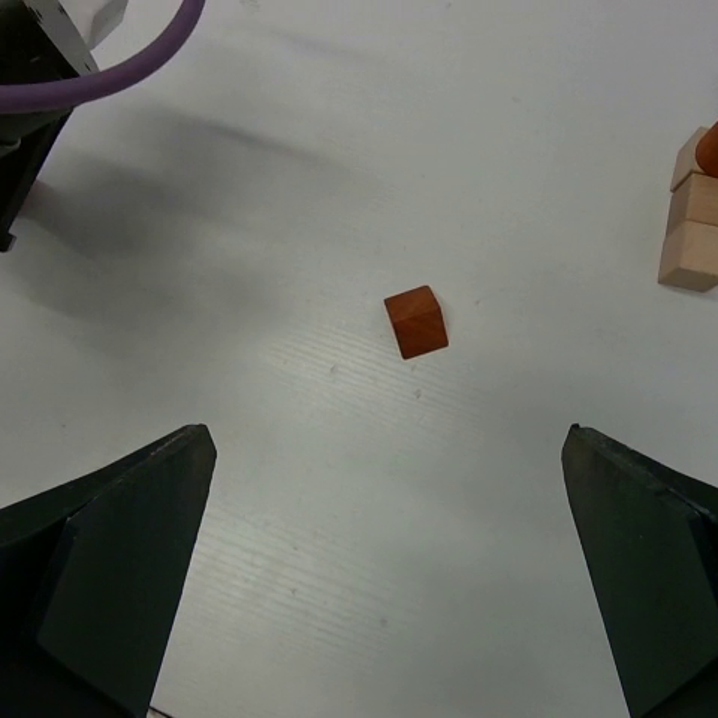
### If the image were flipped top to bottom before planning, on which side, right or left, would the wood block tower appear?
right

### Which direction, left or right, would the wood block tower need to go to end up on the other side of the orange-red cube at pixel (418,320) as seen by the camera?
left

